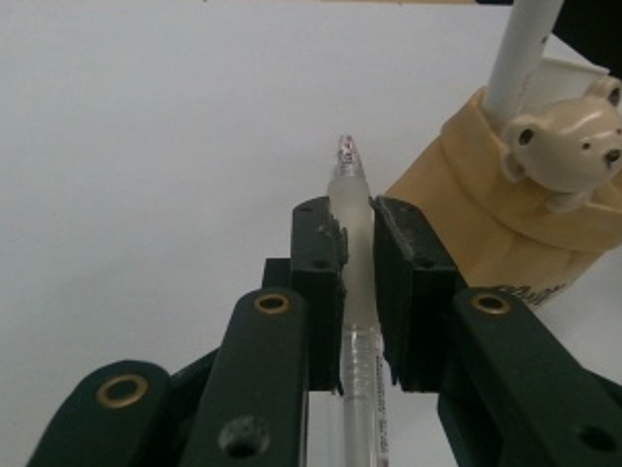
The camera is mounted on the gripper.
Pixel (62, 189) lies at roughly 174 millimeters from the camera.
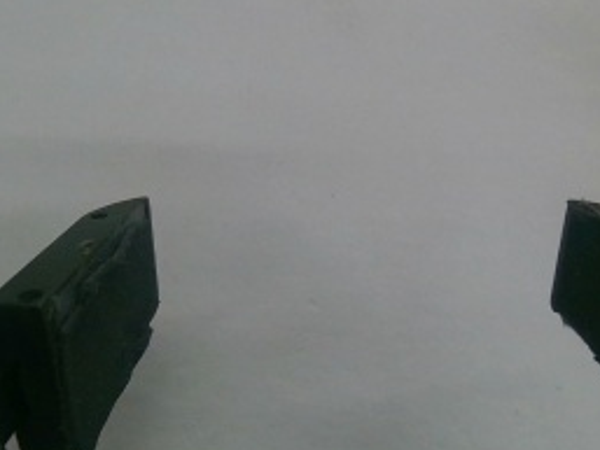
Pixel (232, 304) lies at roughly 127 millimeters from the camera.
